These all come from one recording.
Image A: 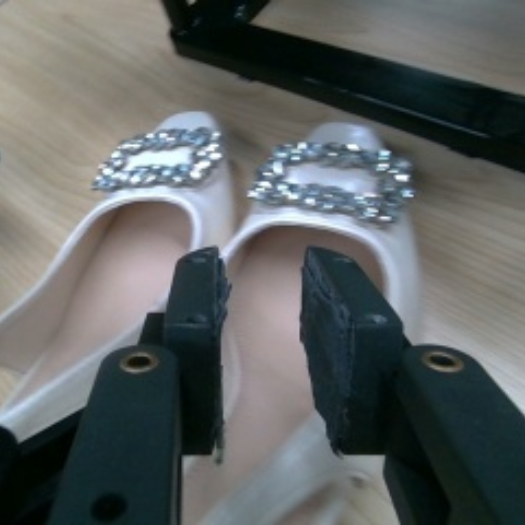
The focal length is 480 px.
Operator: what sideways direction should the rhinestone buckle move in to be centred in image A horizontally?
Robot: left
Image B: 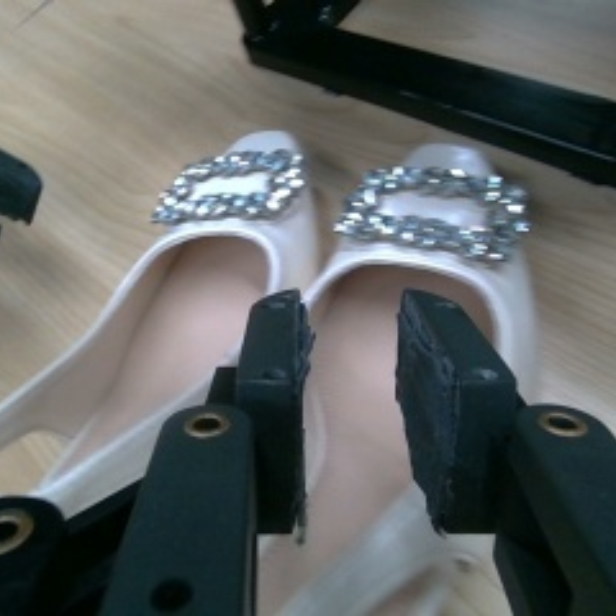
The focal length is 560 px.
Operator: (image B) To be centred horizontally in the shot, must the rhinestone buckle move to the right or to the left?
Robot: left
